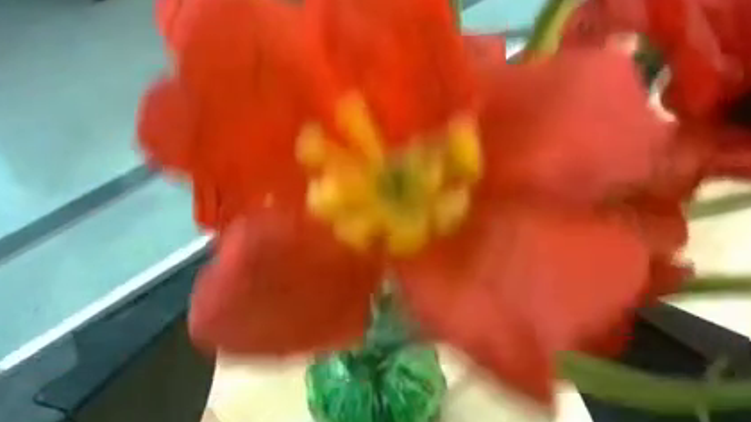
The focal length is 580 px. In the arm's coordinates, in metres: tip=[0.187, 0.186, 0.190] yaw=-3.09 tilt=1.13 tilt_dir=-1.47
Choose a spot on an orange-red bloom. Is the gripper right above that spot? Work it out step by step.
Orange-red bloom: at (412, 161)
Spot straight below the gripper: (392, 292)
Error right in the picture ≈ 0.004 m
Error up in the picture ≈ -0.012 m, ignoring height (the point only appears above the landing spot because of the viewpoint)
Picture right, in the arm's axes = (cos(yaw), sin(yaw)) = (cos(-3.09), sin(-3.09)) = (-0.999, -0.052)
Picture up, in the arm's axes = (-sin(yaw), cos(yaw)) = (0.052, -0.999)
Move = error right × picture right + error up × picture up = 0.004 × (-0.999, -0.052) + (-0.012) × (0.052, -0.999) = (-0.005, 0.012) m
Goal = tip + move = (0.187, 0.186) + (-0.005, 0.012) = (0.182, 0.198) m
Distance to move = √((-0.005)² + 0.012²) = 0.013 m
Lined up (within 0.02 m)? 0.013 < 0.02, so yes
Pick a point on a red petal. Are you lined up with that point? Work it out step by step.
Red petal: at (285, 285)
Spot straight below the gripper: (392, 292)
Error right in the picture ≈ -0.012 m
Error up in the picture ≈ -0.022 m
Picture right, in the arm's axes = (cos(yaw), sin(yaw)) = (cos(-3.09), sin(-3.09)) = (-0.999, -0.052)
Picture up, in the arm's axes = (-sin(yaw), cos(yaw)) = (0.052, -0.999)
Move = error right × picture right + error up × picture up = -0.012 × (-0.999, -0.052) + (-0.022) × (0.052, -0.999) = (0.011, 0.023) m
Goal = tip + move = (0.187, 0.186) + (0.011, 0.023) = (0.198, 0.209) m
Distance to move = √(0.011² + 0.023²) = 0.025 m
Lined up (within 0.02 m)? 0.025 ≥ 0.02, so no
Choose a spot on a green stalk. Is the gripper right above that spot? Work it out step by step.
Green stalk: at (666, 394)
Spot straight below the gripper: (392, 292)
Error right in the picture ≈ 0.036 m
Error up in the picture ≈ -0.030 m
Picture right, in the arm's axes = (cos(yaw), sin(yaw)) = (cos(-3.09), sin(-3.09)) = (-0.999, -0.052)
Picture up, in the arm's axes = (-sin(yaw), cos(yaw)) = (0.052, -0.999)
Move = error right × picture right + error up × picture up = 0.036 × (-0.999, -0.052) + (-0.030) × (0.052, -0.999) = (-0.038, 0.028) m
Goal = tip + move = (0.187, 0.186) + (-0.038, 0.028) = (0.149, 0.214) m
Distance to move = √((-0.038)² + 0.028²) = 0.047 m
Lined up (within 0.02 m)? 0.047 ≥ 0.02, so no
